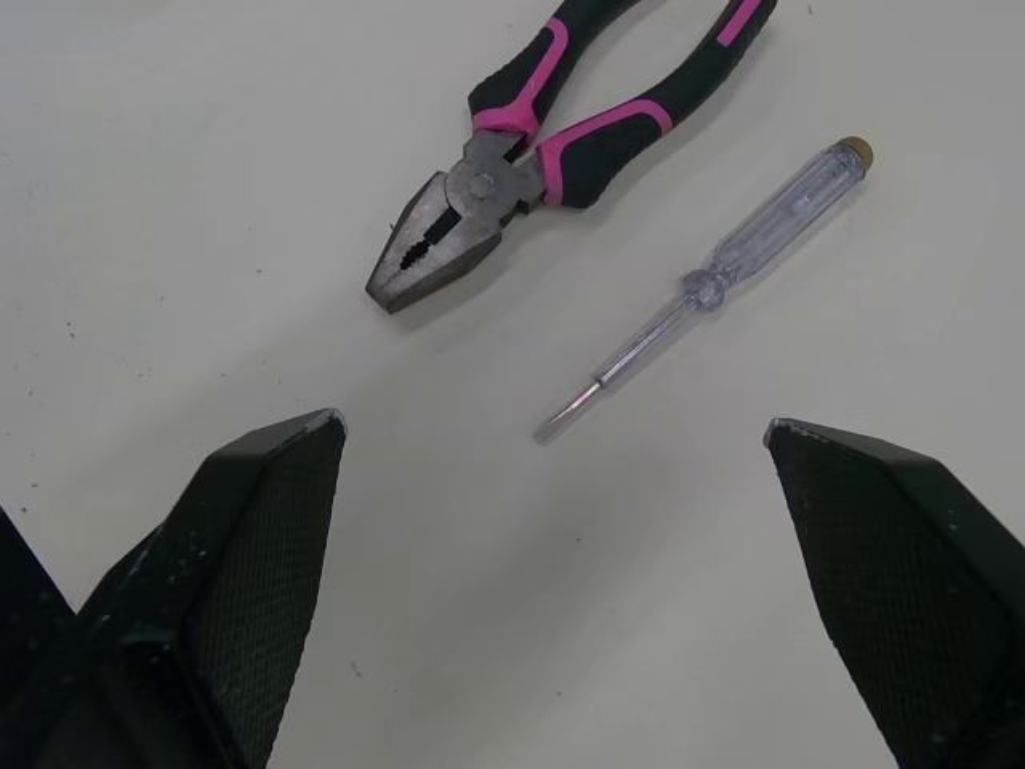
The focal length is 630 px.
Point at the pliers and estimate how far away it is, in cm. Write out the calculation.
Location: (454, 220)
Opposite edges: (502, 70), (607, 185)
Span in the image = sqrt((607 - 502)**2 + (185 - 70)**2) = 156 px
Actual span ~ 4.6 cm
Depth = focal length * actual span / span in the image = 630 * 4.6 / 156 = 18.6 cm
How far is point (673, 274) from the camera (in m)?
0.19
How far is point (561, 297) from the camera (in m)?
0.19
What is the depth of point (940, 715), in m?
0.06
